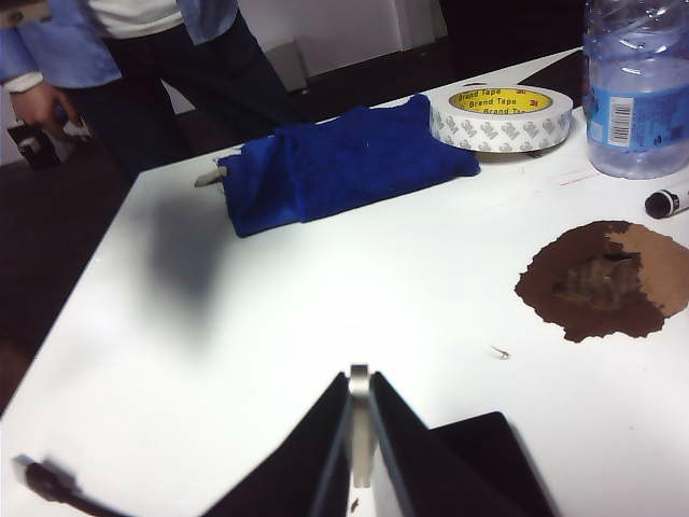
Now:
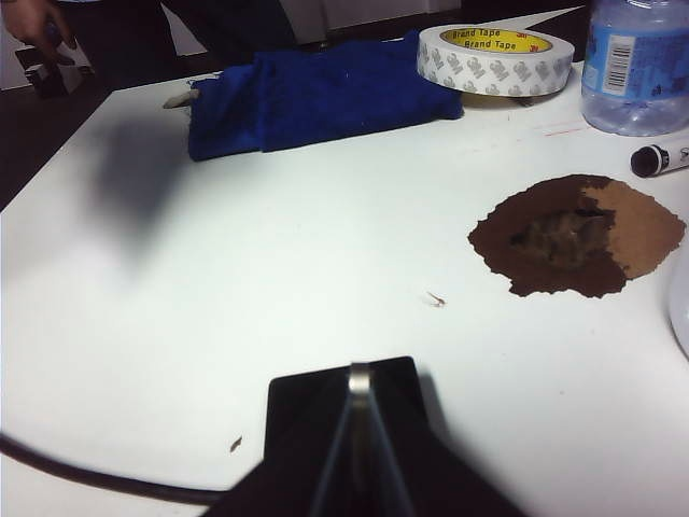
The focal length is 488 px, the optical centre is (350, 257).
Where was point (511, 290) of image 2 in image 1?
[566, 337]
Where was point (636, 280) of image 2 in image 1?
[673, 317]
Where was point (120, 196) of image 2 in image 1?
[178, 279]
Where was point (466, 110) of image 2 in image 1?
[482, 166]
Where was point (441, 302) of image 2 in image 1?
[505, 354]
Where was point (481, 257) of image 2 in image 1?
[532, 308]
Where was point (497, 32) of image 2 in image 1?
[498, 91]
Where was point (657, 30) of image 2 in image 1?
[652, 91]
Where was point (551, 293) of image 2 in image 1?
[602, 337]
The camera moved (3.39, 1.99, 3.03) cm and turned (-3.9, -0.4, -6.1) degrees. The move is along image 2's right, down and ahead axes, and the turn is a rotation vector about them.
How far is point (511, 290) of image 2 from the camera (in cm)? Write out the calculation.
Same point in image 1: (566, 337)
Lens distortion: small
Corrected for the turn = (566, 337) rotated by (3.9, 0.4, 6.1) degrees = (560, 326)
Parallax in x = 560 − 511 = 49 px
Pixels from centre = 560 − 350 = 210 px
Depth = (focal length × move right − pixels from centre × move ahead) / parallax = (488 × 3.39 − 210 × 3.03) / 49 = (1654.32 − 636.3) / 49 = 1018.02 / 49 = 20.8 cm
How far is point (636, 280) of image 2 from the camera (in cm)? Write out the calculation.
Same point in image 1: (673, 317)
Lens distortion: small
Corrected for the turn = (673, 317) rotated by (3.9, 0.4, 6.1) degrees = (669, 318)
Parallax in y = 318 − 280 = 38 px
Pixels from centre = 318 − 257 = 61 px
Depth = (focal length × move down − pixels from centre × move ahead) / parallax = (488 × 1.99 − 61 × 3.03) / 38 = (971.12 − 184.83) / 38 = 786.29 / 38 = 20.7 cm
